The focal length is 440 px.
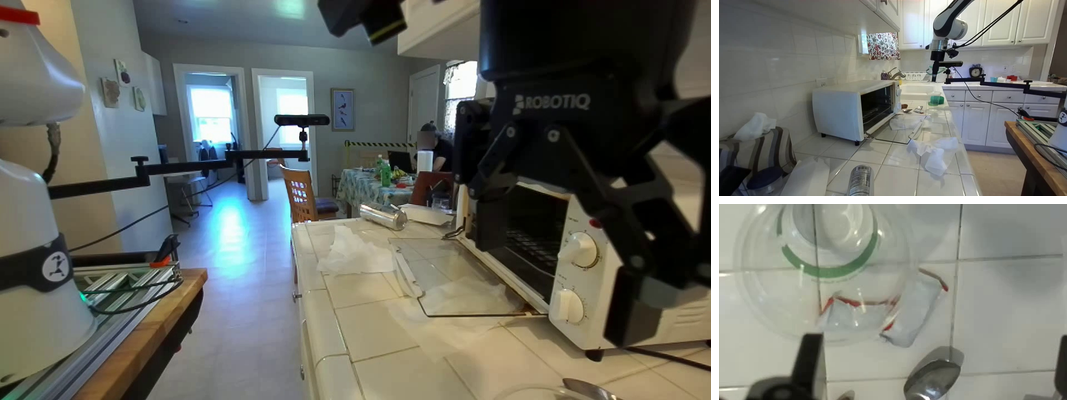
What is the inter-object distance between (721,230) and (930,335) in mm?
191

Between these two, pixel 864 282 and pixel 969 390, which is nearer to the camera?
pixel 864 282

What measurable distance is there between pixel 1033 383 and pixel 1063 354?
0.273 meters

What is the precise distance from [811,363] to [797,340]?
0.801 ft

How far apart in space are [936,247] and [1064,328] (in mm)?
141

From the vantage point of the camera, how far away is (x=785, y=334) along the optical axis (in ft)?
1.199

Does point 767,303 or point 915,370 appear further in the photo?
point 915,370

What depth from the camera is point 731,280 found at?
1.113ft

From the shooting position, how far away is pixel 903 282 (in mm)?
356

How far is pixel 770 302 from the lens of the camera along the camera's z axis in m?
0.351

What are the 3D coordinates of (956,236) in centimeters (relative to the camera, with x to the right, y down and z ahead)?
(4.9, -5.1, 34.5)

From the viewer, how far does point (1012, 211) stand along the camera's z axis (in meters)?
0.342

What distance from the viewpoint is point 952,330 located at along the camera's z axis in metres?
0.382

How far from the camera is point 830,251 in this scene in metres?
0.338

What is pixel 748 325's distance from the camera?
1.173 ft

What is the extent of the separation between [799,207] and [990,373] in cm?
22.6

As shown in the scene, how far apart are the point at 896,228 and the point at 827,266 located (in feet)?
0.201

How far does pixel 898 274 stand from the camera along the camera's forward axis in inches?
13.90

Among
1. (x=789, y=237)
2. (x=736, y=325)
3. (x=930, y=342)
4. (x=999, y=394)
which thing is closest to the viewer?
(x=789, y=237)

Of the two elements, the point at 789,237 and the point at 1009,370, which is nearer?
the point at 789,237

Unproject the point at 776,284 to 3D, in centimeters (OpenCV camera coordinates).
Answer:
(-9.3, -1.4, 34.5)

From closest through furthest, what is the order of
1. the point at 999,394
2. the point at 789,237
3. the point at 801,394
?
the point at 801,394 → the point at 789,237 → the point at 999,394

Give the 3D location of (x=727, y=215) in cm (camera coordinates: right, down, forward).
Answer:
(-12.2, -6.4, 31.7)
